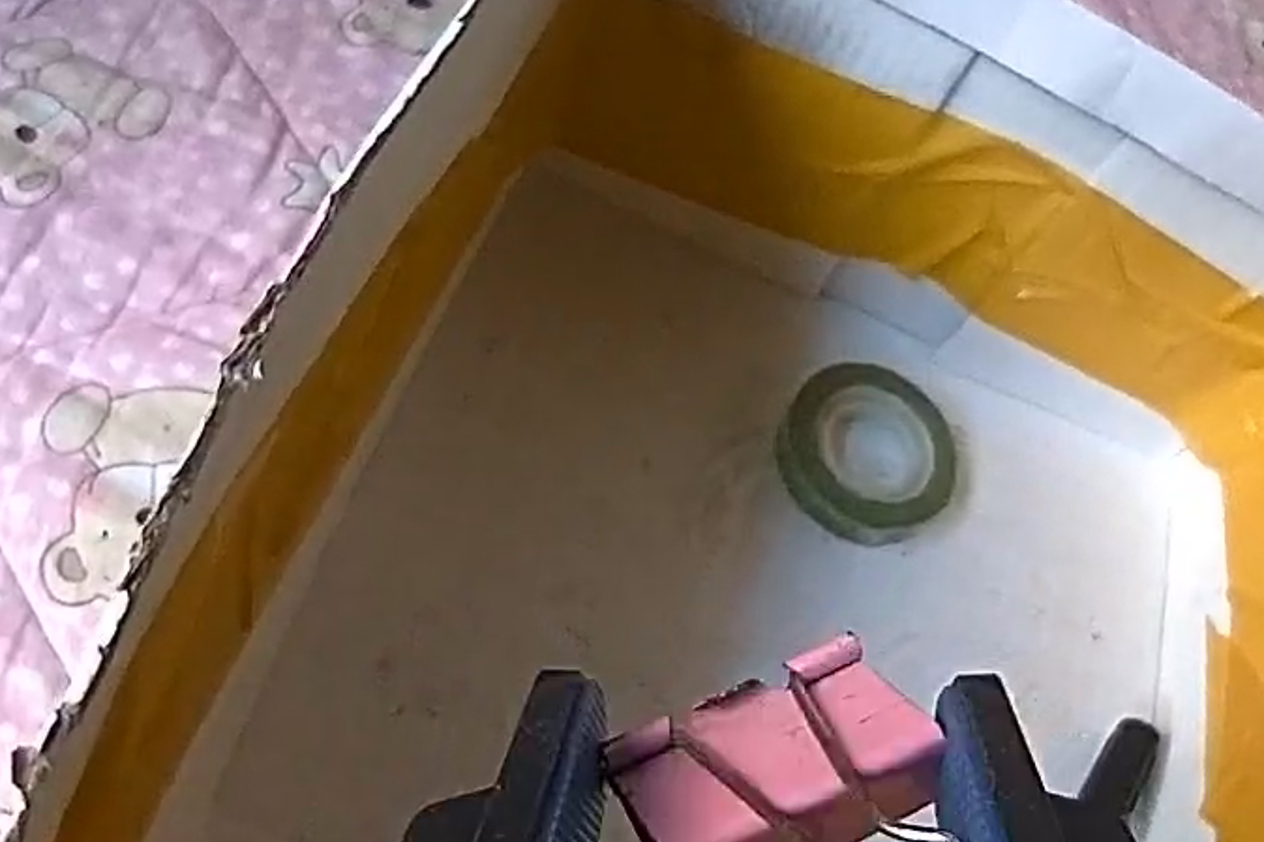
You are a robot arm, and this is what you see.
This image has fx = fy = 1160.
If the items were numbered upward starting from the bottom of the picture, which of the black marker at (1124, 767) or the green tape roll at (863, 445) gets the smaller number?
The black marker.
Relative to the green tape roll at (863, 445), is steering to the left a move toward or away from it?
Away from.
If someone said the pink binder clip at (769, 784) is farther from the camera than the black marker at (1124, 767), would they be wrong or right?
Wrong.
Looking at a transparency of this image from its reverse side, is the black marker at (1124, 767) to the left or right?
Left.
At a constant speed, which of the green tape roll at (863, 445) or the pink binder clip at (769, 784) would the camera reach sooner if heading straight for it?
The pink binder clip.
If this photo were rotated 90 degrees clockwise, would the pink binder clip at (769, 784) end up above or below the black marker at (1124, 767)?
Above.
